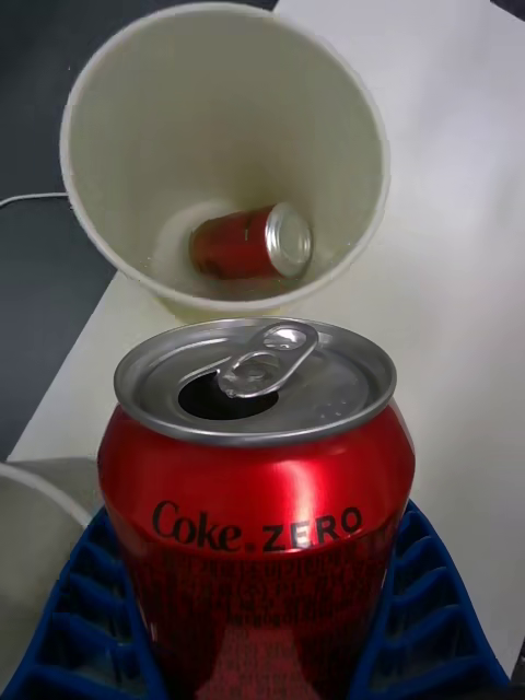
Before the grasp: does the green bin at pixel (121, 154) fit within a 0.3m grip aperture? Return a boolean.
true
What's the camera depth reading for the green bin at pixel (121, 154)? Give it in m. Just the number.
0.340
